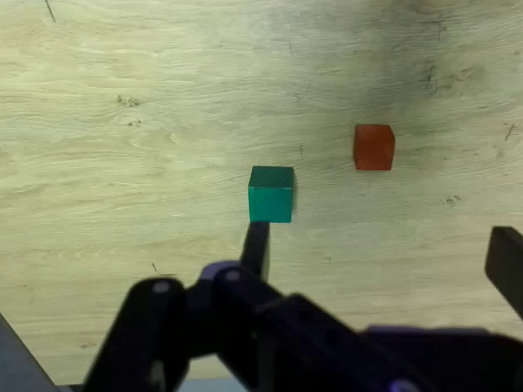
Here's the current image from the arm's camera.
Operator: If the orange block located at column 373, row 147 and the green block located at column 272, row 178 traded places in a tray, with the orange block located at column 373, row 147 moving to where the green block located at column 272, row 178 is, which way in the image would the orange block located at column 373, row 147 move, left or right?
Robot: left
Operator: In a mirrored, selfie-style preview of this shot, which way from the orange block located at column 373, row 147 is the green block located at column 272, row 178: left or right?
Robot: right
